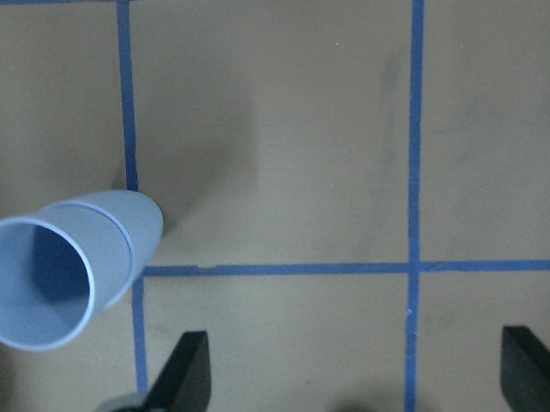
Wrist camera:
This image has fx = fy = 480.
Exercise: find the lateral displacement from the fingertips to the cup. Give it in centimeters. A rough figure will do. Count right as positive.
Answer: -20
